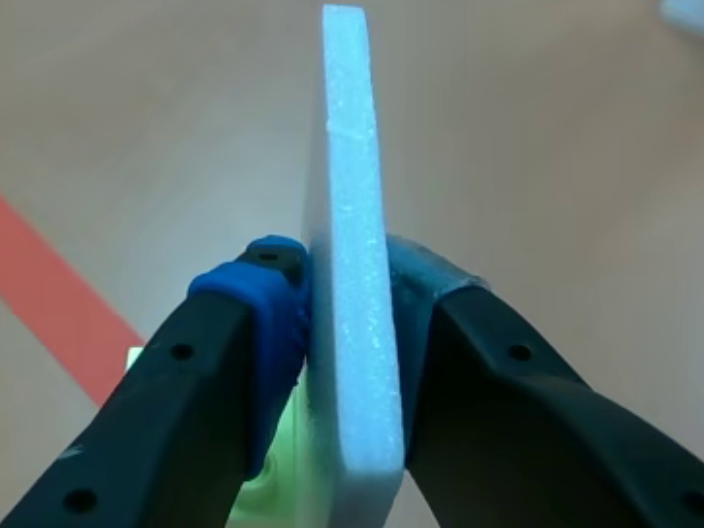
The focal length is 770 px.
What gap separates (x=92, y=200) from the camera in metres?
0.220

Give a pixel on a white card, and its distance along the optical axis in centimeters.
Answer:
[352, 280], 8.5 centimeters

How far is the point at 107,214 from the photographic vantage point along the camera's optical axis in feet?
0.712

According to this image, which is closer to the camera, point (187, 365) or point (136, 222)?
point (187, 365)

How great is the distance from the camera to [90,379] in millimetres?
185

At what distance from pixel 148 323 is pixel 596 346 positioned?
11.4cm

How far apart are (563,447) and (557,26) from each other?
0.753 ft

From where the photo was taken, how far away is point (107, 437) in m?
0.073

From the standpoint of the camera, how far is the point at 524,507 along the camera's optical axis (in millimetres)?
83

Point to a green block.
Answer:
[266, 492]

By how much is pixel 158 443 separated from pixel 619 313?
0.519 feet

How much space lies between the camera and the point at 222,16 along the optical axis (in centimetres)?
27.4

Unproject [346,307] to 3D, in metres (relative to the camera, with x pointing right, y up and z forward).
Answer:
(-0.001, -0.005, 0.083)

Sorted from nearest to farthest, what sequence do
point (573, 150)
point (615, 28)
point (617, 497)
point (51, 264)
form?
point (617, 497)
point (51, 264)
point (573, 150)
point (615, 28)

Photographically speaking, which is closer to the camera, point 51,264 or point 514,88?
point 51,264

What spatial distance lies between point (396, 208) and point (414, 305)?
0.121 m

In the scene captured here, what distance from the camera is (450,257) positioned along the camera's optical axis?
0.699ft

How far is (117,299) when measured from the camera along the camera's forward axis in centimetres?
20.0

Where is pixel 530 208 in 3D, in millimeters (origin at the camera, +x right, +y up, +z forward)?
(50, 16, 225)
